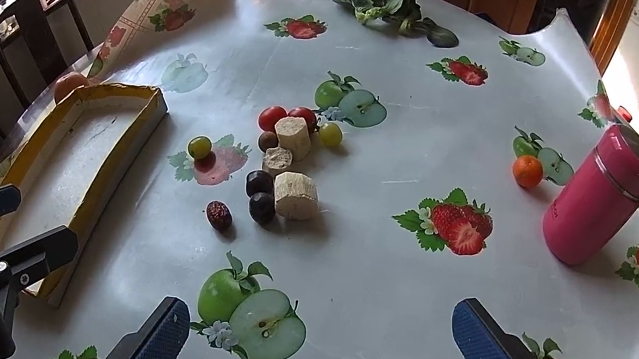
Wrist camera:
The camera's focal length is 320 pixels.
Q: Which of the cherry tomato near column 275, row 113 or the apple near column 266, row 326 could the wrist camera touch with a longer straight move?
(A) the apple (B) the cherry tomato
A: (B) the cherry tomato
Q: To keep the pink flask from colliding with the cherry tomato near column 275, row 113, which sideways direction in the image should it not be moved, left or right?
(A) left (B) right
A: (A) left
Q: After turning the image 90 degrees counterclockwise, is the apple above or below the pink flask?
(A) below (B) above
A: (A) below
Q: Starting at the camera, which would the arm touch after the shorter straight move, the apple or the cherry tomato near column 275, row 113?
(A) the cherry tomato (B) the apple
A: (B) the apple
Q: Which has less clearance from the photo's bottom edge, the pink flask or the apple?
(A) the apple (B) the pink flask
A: (A) the apple
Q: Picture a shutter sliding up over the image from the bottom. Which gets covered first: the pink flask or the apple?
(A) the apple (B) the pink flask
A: (A) the apple
